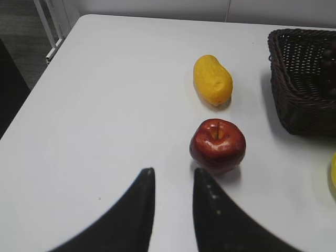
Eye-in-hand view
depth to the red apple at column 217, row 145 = 31.9 centimeters
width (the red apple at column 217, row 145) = 6.8 centimeters
